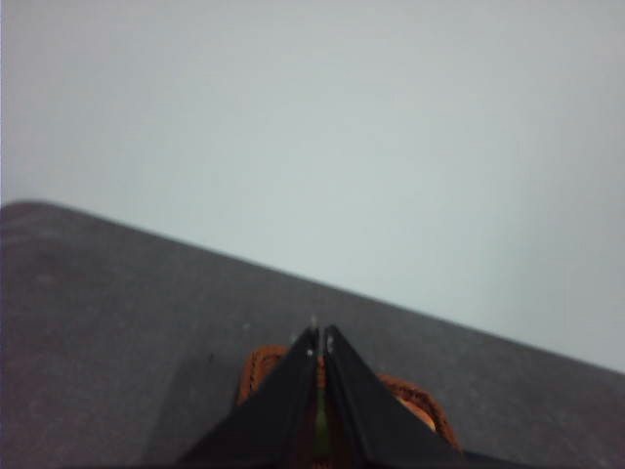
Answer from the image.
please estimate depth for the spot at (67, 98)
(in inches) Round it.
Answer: 26 inches
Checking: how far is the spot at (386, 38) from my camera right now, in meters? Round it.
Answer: 0.67 meters
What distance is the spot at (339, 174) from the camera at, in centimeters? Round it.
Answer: 73 centimeters
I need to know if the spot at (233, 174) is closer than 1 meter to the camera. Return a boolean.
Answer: true
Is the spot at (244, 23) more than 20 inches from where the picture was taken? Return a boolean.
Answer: true
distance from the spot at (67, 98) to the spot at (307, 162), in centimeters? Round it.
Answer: 37 centimeters
